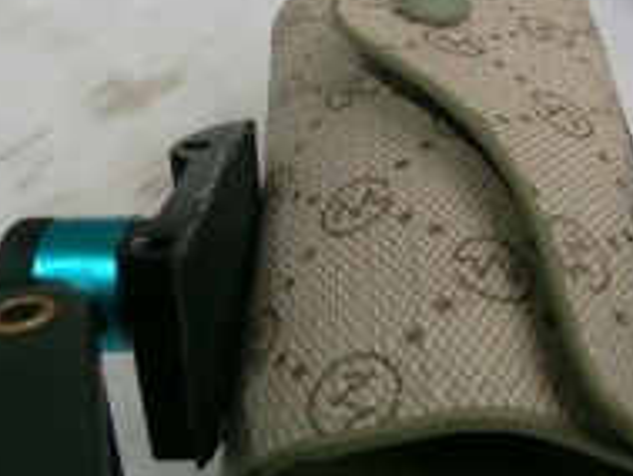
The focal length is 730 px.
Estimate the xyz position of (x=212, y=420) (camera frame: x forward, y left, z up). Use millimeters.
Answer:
(87, 12, -21)

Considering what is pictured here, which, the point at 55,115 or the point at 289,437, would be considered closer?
the point at 289,437

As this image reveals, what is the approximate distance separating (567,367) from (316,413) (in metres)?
0.027

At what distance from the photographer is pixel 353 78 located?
0.346ft

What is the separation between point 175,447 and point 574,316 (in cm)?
4.6

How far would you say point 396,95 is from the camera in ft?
0.326

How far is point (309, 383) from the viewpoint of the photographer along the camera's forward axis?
8.0cm

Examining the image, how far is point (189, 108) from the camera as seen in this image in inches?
7.14

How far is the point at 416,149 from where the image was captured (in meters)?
0.092

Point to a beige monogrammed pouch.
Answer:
(457, 266)

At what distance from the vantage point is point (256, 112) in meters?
0.178

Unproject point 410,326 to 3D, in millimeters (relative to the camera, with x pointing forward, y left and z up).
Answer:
(78, -10, -10)

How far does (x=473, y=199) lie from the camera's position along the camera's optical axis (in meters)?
0.086

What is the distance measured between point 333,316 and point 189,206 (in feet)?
0.067

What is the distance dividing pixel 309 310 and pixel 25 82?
0.451 ft

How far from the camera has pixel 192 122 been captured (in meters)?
0.179

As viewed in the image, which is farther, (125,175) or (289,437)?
(125,175)
